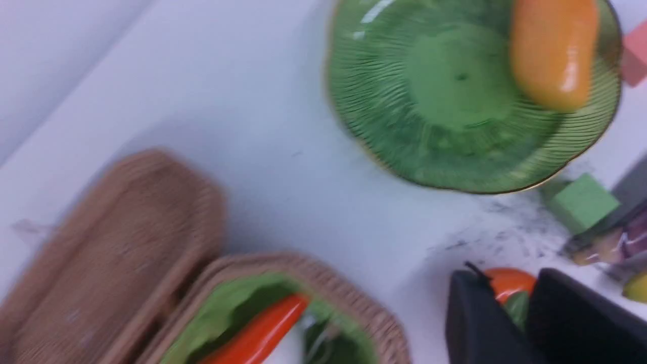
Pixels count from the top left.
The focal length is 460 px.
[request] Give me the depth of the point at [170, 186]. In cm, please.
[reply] 44.1
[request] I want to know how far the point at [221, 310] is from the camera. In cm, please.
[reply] 33.8
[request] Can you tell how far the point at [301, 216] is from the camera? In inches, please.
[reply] 18.0
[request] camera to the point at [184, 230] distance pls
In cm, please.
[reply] 40.3
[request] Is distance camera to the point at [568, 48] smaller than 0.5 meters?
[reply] yes
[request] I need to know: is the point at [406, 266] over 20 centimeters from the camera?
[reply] yes
